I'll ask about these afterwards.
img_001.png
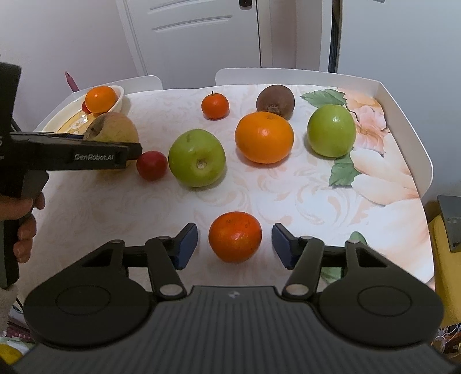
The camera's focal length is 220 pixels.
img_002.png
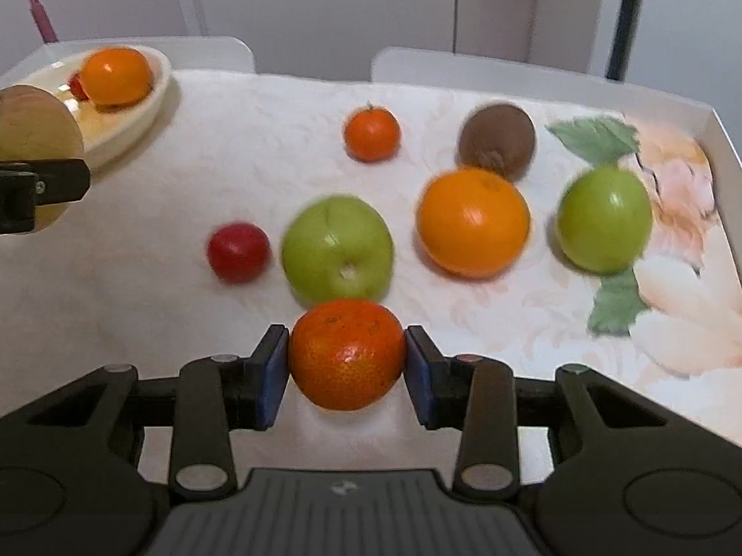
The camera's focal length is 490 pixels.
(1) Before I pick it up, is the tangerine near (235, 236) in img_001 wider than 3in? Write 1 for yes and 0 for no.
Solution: 0
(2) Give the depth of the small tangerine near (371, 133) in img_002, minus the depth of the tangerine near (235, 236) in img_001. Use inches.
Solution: 6.6in
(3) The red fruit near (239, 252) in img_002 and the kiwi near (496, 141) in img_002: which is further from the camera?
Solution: The kiwi
